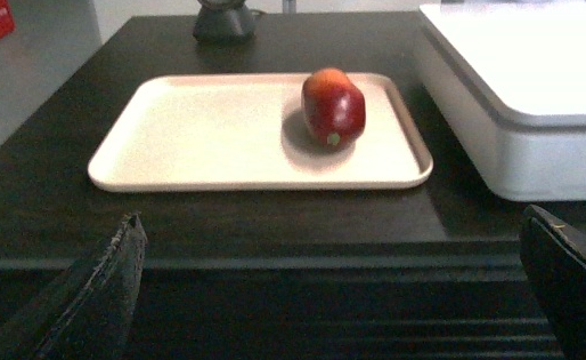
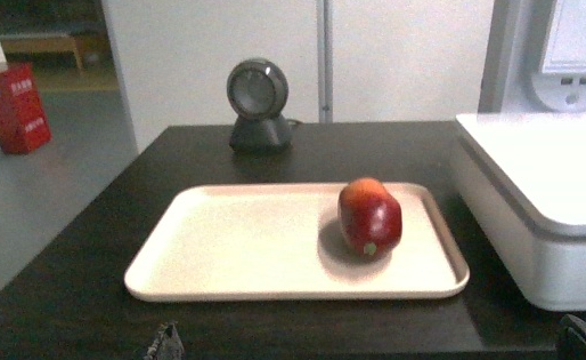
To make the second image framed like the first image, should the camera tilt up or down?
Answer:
down
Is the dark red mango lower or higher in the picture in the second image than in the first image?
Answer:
lower
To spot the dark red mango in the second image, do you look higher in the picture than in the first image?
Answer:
no
